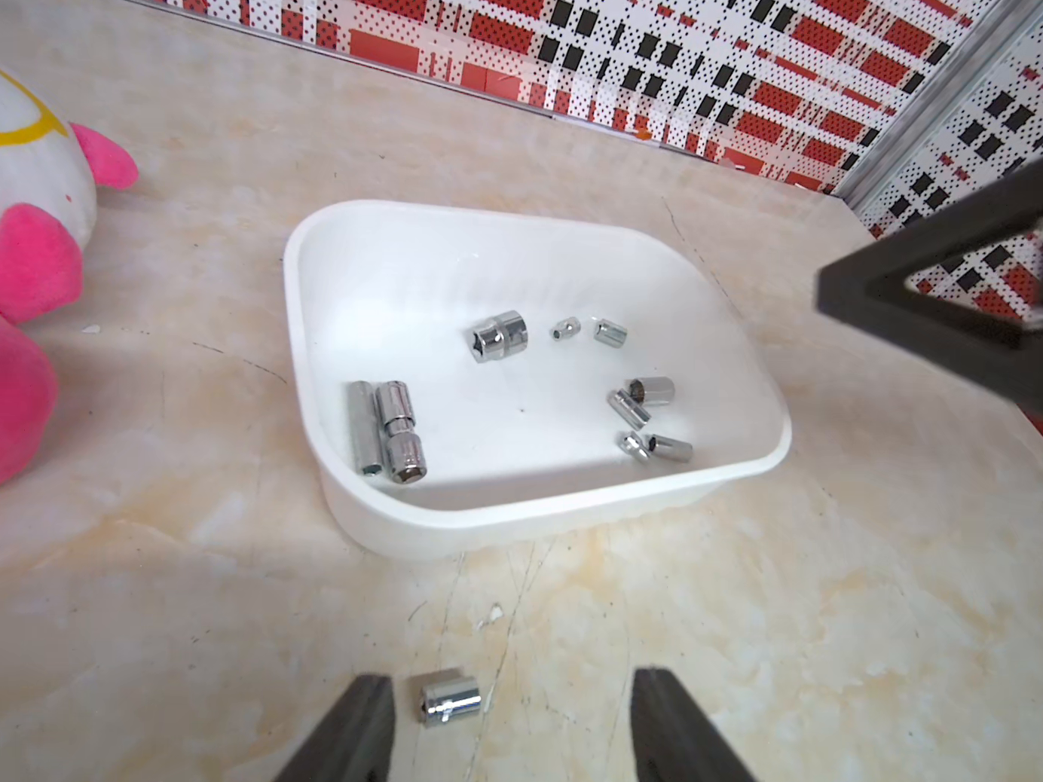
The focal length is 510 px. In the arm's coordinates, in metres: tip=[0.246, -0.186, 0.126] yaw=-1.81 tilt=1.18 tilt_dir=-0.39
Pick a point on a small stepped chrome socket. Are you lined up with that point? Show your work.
Small stepped chrome socket: pixel (610, 334)
Going straight down, the gripper lands at: (397, 770)
Gap right in the picture ≈ 0.111 m
Gap up in the picture ≈ 0.236 m
Picture right, in the arm's axes = (cos(yaw), sin(yaw)) = (cos(-1.81), sin(-1.81)) = (-0.237, -0.972)
Picture up, in the arm's axes = (-sin(yaw), cos(yaw)) = (0.972, -0.237)
Move = gap right × picture right + gap up × picture up = 0.111 × (-0.237, -0.972) + 0.236 × (0.972, -0.237) = (0.203, -0.164) m
Target = tip + move = (0.246, -0.186) + (0.203, -0.164) = (0.449, -0.350) m
Distance to move = √(0.203² + (-0.164)²) = 0.261 m
Lined up (within 0.02 m)? 0.261 ≥ 0.02, so no
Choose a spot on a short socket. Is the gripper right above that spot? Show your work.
Short socket: pixel (500, 334)
Going straight down, the gripper lands at: (397, 770)
Gap right in the picture ≈ 0.027 m
Gap up in the picture ≈ 0.196 m
Picture right, in the arm's axes = (cos(yaw), sin(yaw)) = (cos(-1.81), sin(-1.81)) = (-0.237, -0.972)
Picture up, in the arm's axes = (-sin(yaw), cos(yaw)) = (0.972, -0.237)
Move = gap right × picture right + gap up × picture up = 0.027 × (-0.237, -0.972) + 0.196 × (0.972, -0.237) = (0.184, -0.073) m
Target = tip + move = (0.246, -0.186) + (0.184, -0.073) = (0.430, -0.259) m
Distance to move = √(0.184² + (-0.073)²) = 0.198 m
Lined up (within 0.02 m)? 0.198 ≥ 0.02, so no
